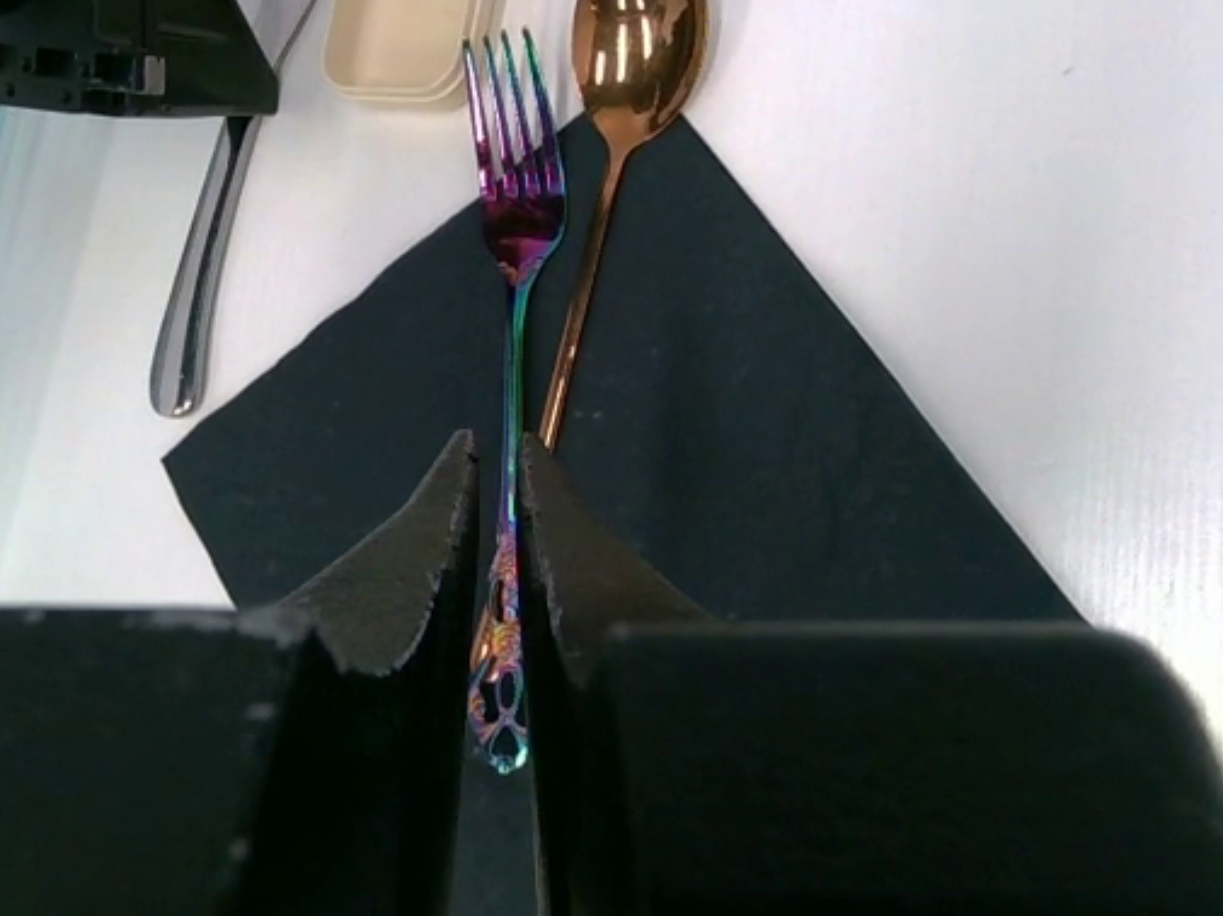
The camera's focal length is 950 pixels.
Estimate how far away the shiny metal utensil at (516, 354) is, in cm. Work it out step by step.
Actual size ≈ 20.3 cm
Edges: (514, 56), (519, 766)
Apparent size = √((519 − 514)² + (766 − 56)²) = 710 px
Distance from the camera = focal length × actual size ÷ apparent size = 950 × 20.3 ÷ 710 = 27.2 cm
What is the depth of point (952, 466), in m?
0.23
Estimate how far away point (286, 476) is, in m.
0.30
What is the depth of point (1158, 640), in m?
0.21
